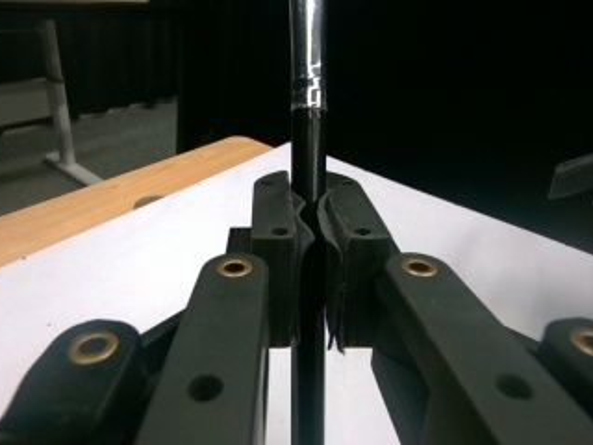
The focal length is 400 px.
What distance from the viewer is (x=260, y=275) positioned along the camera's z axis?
0.069 meters

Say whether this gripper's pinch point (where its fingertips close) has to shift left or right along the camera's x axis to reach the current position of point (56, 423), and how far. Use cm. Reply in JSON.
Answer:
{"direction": "left", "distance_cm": 3.1}

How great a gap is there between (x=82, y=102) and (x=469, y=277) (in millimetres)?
2304

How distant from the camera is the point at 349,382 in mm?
269

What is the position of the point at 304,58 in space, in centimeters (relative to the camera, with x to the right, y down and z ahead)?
(0.2, -4.0, 9.9)

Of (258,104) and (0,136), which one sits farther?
(0,136)

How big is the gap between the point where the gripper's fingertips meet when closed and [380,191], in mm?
424

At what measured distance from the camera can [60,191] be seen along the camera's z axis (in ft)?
5.175

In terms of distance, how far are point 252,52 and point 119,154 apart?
45.74 inches

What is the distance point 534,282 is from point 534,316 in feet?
0.183

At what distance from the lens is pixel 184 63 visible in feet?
4.247

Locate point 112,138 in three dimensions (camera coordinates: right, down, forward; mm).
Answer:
(-992, -454, 2109)

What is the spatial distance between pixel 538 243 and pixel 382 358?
0.471 metres

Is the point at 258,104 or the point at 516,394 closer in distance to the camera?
the point at 516,394

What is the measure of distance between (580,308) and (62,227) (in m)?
0.498

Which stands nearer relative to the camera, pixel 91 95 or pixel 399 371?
pixel 399 371

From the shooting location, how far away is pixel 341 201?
0.093 metres

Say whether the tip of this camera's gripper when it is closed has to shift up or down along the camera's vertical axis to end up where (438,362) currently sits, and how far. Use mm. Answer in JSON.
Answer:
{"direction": "down", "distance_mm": 17}

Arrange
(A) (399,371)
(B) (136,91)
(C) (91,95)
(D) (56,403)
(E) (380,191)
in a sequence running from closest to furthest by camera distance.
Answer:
(D) (56,403) < (A) (399,371) < (E) (380,191) < (C) (91,95) < (B) (136,91)

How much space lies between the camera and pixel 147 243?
35.6 centimetres

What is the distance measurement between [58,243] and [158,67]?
2.397 metres

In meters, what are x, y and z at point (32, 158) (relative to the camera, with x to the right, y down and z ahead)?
(-1.201, -0.291, 1.759)

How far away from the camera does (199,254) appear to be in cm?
35.5

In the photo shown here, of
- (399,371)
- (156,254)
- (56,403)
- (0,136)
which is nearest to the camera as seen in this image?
(56,403)

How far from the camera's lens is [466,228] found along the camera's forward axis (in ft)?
1.563

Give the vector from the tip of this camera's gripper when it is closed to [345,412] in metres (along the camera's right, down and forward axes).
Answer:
(0.026, 0.116, 0.138)

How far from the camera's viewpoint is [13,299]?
27.5 cm
